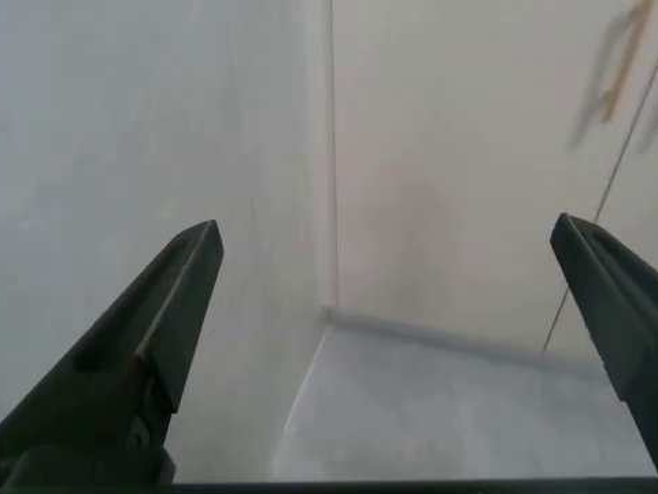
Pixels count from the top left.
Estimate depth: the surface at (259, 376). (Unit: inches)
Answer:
That's 24.9 inches.
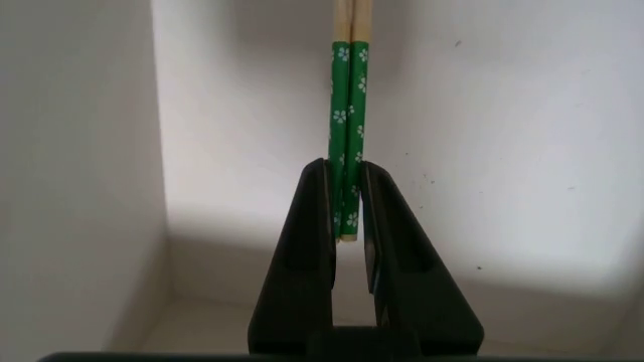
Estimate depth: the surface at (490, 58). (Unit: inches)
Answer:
That's 6.7 inches.
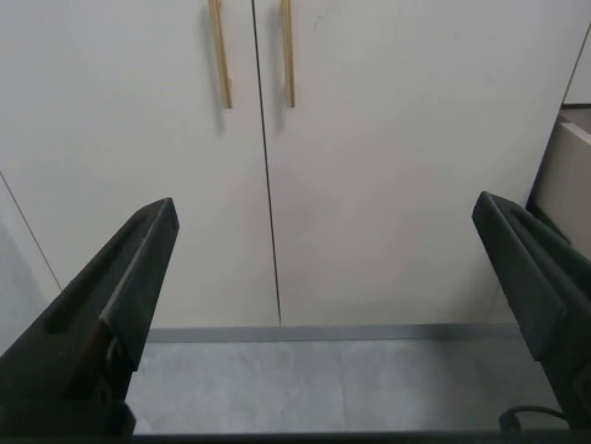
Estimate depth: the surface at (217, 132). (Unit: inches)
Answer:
That's 20.6 inches.
